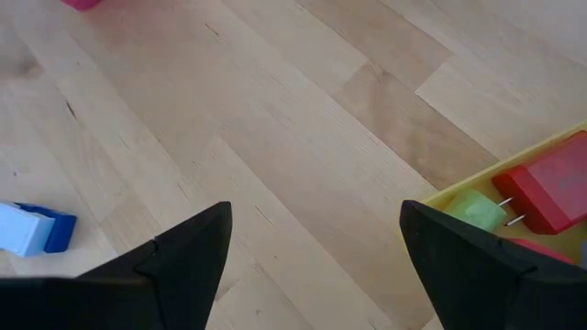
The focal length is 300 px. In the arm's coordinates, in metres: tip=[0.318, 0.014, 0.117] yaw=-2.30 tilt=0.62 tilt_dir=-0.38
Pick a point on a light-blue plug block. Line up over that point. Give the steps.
Light-blue plug block: at (25, 227)
Spot straight below the gripper: (346, 224)
Gap right in the picture ≈ -0.268 m
Gap up in the picture ≈ -0.003 m
Picture right, in the arm's axes = (cos(yaw), sin(yaw)) = (cos(-2.30), sin(-2.30)) = (-0.666, -0.746)
Picture up, in the arm's axes = (-sin(yaw), cos(yaw)) = (0.746, -0.666)
Move = gap right * picture right + gap up * picture up = -0.268 * (-0.666, -0.746) + (-0.003) * (0.746, -0.666) = (0.176, 0.202) m
Goal = tip + move = (0.318, 0.014) + (0.176, 0.202) = (0.494, 0.216) m
Distance to move = sqrt(0.176^2 + 0.202^2) = 0.268 m
Lined up already (within 0.02 m)? 0.268 >= 0.02, so no
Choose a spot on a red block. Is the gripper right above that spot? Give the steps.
Red block: at (545, 183)
Spot straight below the gripper: (346, 224)
Gap right in the picture ≈ 0.125 m
Gap up in the picture ≈ 0.023 m
Picture right, in the arm's axes = (cos(yaw), sin(yaw)) = (cos(-2.30), sin(-2.30)) = (-0.666, -0.746)
Picture up, in the arm's axes = (-sin(yaw), cos(yaw)) = (0.746, -0.666)
Move = gap right * picture right + gap up * picture up = 0.125 * (-0.666, -0.746) + 0.023 * (0.746, -0.666) = (-0.066, -0.109) m
Goal = tip + move = (0.318, 0.014) + (-0.066, -0.109) = (0.252, -0.095) m
Distance to move = sqrt((-0.066)^2 + (-0.109)^2) = 0.127 m
Lined up (within 0.02 m)? 0.127 >= 0.02, so no
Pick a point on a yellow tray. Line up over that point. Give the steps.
Yellow tray: at (563, 242)
Spot straight below the gripper: (346, 224)
Gap right in the picture ≈ 0.143 m
Gap up in the picture ≈ -0.013 m
Picture right, in the arm's axes = (cos(yaw), sin(yaw)) = (cos(-2.30), sin(-2.30)) = (-0.666, -0.746)
Picture up, in the arm's axes = (-sin(yaw), cos(yaw)) = (0.746, -0.666)
Move = gap right * picture right + gap up * picture up = 0.143 * (-0.666, -0.746) + (-0.013) * (0.746, -0.666) = (-0.105, -0.098) m
Goal = tip + move = (0.318, 0.014) + (-0.105, -0.098) = (0.213, -0.084) m
Distance to move = sqrt((-0.105)^2 + (-0.098)^2) = 0.144 m
Lined up already (within 0.02 m)? 0.144 >= 0.02, so no
